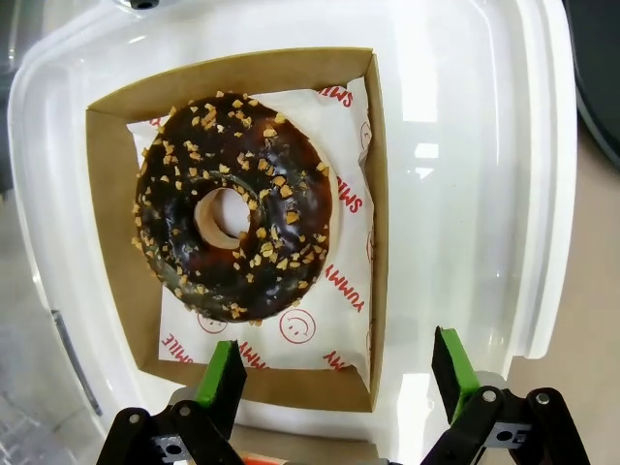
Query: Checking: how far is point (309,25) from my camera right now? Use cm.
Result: approx. 12.7 cm
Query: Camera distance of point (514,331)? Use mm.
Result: approx. 129 mm
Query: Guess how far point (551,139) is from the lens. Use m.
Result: approx. 0.105 m
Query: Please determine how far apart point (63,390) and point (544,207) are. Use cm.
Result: approx. 33.5 cm
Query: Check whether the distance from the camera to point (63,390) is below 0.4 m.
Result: yes
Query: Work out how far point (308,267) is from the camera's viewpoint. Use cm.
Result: approx. 12.6 cm
